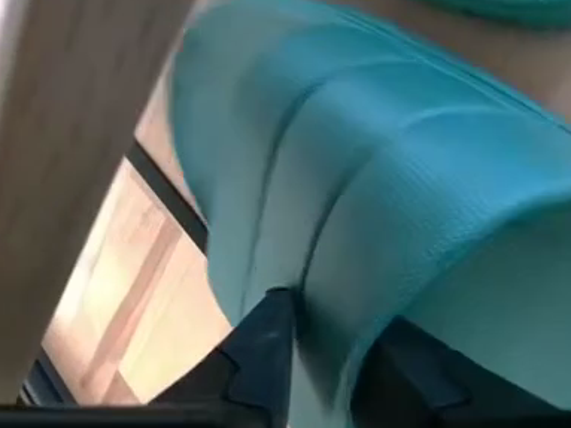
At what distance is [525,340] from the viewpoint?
0.421 ft

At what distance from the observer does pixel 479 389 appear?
6.4 centimetres

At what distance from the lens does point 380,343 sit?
0.079 metres

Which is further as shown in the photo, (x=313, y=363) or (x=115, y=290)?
(x=115, y=290)

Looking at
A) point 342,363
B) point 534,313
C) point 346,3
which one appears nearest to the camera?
point 342,363

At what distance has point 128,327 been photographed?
272mm

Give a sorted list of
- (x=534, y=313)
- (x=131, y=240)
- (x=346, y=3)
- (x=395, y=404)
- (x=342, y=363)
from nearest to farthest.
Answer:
1. (x=395, y=404)
2. (x=342, y=363)
3. (x=534, y=313)
4. (x=346, y=3)
5. (x=131, y=240)

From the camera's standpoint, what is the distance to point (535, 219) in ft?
0.404

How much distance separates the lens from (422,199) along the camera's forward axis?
0.271 ft

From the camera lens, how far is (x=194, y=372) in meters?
0.066

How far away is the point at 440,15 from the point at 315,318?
0.108 meters

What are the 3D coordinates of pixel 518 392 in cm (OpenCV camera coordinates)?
(3.0, 2.3, 6.3)

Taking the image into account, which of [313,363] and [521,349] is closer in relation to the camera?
[313,363]

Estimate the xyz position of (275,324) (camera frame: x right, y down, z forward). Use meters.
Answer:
(-0.002, 0.020, 0.085)

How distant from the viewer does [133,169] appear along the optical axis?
25.9 cm

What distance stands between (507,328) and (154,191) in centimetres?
18.0

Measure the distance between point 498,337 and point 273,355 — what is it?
0.082 metres

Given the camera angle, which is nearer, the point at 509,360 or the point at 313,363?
the point at 313,363

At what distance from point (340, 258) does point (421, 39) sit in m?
0.092

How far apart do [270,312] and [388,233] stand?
2.7 cm

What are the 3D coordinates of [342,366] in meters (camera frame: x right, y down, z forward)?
(0.010, 0.027, 0.084)

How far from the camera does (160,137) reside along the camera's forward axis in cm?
24.3
